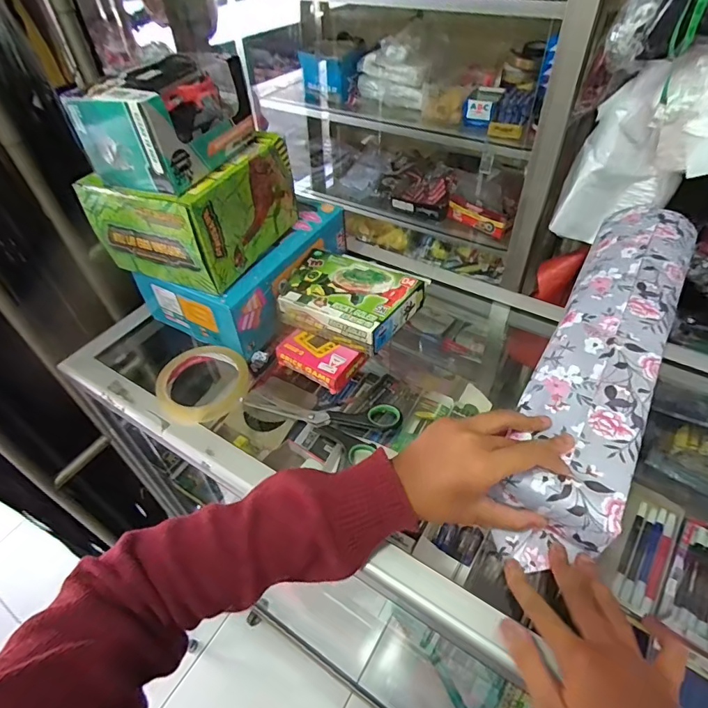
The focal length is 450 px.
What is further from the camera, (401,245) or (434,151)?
(401,245)

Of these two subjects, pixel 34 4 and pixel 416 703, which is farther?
pixel 416 703

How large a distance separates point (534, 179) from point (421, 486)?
0.736 metres

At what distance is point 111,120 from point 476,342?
1.214 meters

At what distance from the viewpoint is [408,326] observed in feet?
4.808

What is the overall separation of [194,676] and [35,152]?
130.6 cm

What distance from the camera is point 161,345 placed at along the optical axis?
60.0 cm

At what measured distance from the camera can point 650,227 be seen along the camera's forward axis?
0.524 meters

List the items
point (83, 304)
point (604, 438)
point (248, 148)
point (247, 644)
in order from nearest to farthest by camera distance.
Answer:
point (604, 438) → point (248, 148) → point (83, 304) → point (247, 644)

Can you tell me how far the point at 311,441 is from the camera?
0.671 meters

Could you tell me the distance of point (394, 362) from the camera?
1538 mm

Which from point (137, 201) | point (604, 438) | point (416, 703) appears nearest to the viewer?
point (604, 438)

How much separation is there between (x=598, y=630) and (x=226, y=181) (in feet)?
1.494

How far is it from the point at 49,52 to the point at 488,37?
1426 millimetres

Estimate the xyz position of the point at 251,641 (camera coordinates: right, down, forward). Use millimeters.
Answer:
(-300, 840, 1302)

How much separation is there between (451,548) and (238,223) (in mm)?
451

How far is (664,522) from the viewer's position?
22.49 inches

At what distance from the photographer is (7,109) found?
49.0cm

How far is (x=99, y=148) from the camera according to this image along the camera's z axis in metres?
0.387

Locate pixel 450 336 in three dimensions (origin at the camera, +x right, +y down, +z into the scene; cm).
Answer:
(30.9, -5.5, 142.7)

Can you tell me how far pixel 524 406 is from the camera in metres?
0.382

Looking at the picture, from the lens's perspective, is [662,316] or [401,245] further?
[401,245]

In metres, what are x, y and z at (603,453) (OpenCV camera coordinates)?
(0.192, 0.077, 0.343)
